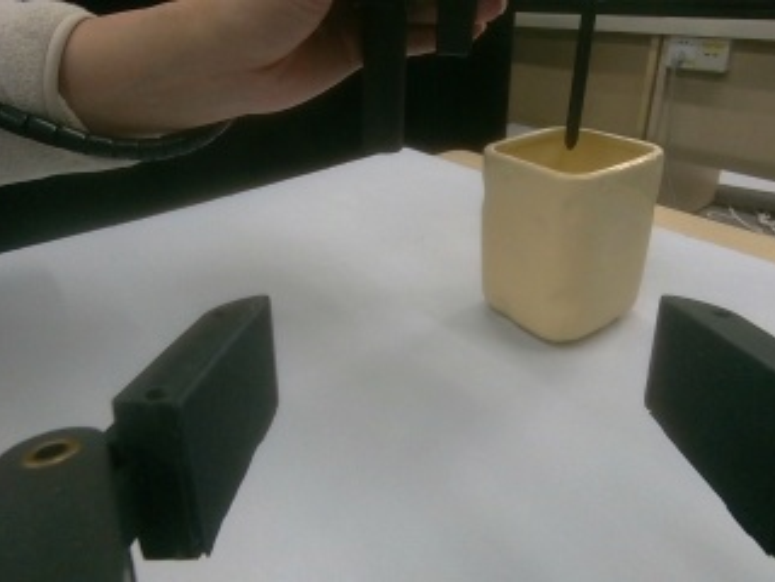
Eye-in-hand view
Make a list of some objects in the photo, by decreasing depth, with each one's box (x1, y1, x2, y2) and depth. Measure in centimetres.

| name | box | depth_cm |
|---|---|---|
| white power outlet | [666, 36, 731, 73] | 142.6 |
| beige square cup | [482, 129, 664, 342] | 28.3 |

